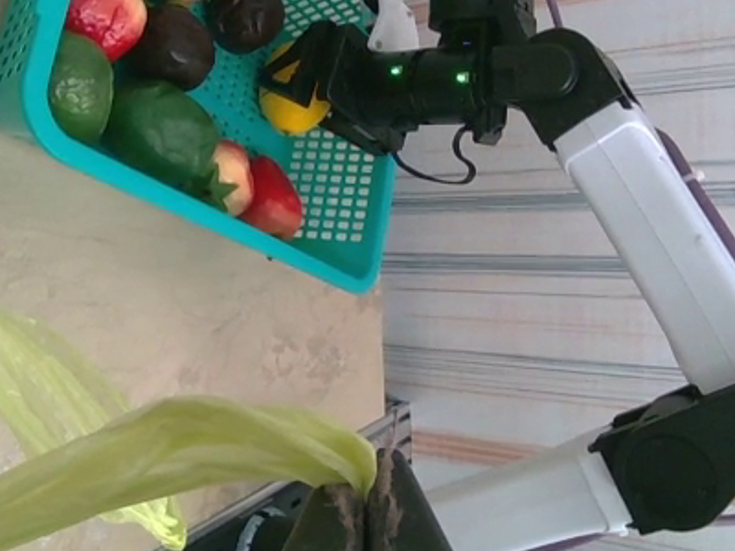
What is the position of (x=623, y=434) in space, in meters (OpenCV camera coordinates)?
(0.153, 0.095, 0.436)

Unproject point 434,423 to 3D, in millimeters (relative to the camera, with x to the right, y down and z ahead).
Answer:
(83, 182, 900)

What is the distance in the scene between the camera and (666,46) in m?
0.720

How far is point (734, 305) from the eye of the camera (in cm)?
40.6

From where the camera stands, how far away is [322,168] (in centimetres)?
65.1

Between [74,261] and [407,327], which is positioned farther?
[407,327]

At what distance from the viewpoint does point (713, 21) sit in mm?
696

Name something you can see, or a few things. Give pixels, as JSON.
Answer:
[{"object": "teal basket", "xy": [30, 41]}]

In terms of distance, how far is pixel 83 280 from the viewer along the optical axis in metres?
0.480

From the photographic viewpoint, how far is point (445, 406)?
0.890 meters

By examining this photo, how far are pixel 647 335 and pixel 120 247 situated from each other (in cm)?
54.5

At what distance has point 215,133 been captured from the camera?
1.617 ft

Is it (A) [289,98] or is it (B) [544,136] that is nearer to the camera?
(B) [544,136]

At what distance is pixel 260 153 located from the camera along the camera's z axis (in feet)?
2.066

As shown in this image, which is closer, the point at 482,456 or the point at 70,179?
the point at 70,179

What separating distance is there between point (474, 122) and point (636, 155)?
116 mm

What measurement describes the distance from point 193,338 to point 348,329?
0.774ft

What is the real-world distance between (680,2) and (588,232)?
25.0cm
